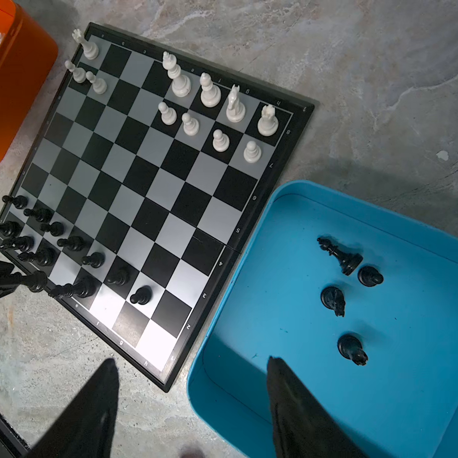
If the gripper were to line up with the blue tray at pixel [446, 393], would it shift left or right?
Right.
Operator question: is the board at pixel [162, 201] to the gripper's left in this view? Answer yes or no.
Yes.
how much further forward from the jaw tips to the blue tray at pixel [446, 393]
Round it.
Approx. 6 centimetres.
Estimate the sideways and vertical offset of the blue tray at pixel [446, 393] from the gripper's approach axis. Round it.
Right 20 centimetres / down 11 centimetres.
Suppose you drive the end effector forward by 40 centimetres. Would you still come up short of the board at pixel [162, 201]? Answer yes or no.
No.
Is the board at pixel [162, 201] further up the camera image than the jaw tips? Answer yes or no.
Yes.
